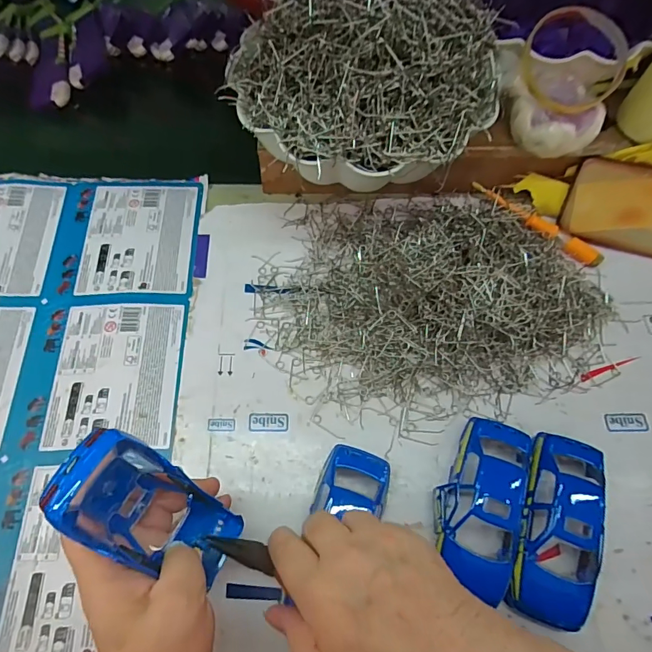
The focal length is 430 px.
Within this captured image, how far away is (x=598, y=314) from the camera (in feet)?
1.347

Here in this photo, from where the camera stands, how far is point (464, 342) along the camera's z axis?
376 millimetres

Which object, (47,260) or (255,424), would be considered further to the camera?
(47,260)

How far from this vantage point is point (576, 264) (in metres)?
0.428

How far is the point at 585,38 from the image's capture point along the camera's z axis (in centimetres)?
40.5

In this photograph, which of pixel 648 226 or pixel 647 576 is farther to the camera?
pixel 648 226

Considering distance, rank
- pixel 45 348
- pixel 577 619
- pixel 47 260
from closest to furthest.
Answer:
1. pixel 577 619
2. pixel 45 348
3. pixel 47 260

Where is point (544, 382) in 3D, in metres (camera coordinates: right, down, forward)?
(0.187, 0.049, 0.384)

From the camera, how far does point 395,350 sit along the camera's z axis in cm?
38.1

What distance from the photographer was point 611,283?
1.417 ft

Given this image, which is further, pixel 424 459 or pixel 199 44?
pixel 199 44

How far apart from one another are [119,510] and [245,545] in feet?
0.272

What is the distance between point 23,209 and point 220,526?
38.5 centimetres

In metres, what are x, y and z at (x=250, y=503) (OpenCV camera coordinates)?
(-0.059, 0.139, 0.329)

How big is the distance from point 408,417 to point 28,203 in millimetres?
439

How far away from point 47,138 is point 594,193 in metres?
0.623

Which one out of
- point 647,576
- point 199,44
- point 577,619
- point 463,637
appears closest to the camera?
point 463,637

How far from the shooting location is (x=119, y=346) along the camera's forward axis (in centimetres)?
37.6

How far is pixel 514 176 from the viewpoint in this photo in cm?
45.1

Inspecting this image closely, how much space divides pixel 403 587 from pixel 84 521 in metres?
0.164

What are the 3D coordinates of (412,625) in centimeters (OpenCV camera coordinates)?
(3.9, 13.4, 19.3)

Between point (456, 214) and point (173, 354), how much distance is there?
289mm

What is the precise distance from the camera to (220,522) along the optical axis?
28.4cm
